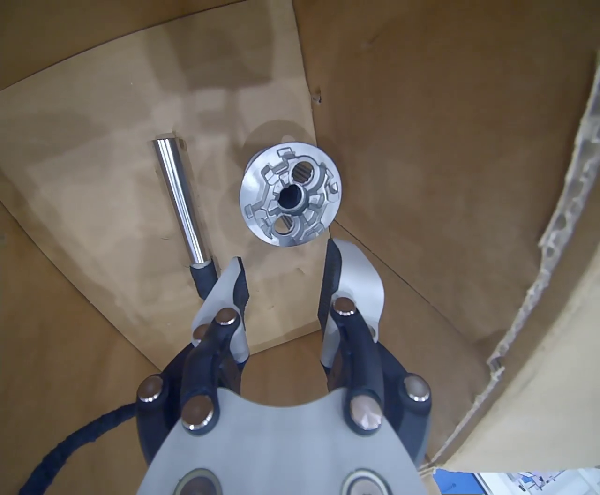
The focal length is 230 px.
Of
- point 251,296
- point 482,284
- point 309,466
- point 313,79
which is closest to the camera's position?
point 309,466

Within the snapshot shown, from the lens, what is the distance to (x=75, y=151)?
0.133m

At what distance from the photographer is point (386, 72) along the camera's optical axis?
7.9cm

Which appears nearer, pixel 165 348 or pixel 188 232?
pixel 188 232

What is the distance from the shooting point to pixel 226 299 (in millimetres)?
98

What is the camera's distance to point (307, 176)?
0.423ft

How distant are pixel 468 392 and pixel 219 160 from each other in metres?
0.196

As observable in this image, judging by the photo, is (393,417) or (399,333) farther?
(399,333)

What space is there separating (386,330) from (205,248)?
0.154 meters

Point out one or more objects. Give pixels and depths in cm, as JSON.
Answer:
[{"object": "shiny metal rod", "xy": [181, 197], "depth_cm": 15.2}, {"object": "box floor", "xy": [117, 116], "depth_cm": 13.1}, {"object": "round metal disc", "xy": [290, 197], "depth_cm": 13.5}]

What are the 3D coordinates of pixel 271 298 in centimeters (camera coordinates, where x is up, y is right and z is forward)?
(-5.4, -2.6, 23.4)

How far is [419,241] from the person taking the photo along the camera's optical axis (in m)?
0.099

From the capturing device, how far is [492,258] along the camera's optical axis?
0.068m

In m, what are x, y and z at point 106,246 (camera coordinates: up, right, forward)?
(0.001, -0.146, 0.167)

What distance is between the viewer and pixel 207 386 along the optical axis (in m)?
0.064

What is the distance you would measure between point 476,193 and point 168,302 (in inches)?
9.12

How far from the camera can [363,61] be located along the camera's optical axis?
3.47 inches
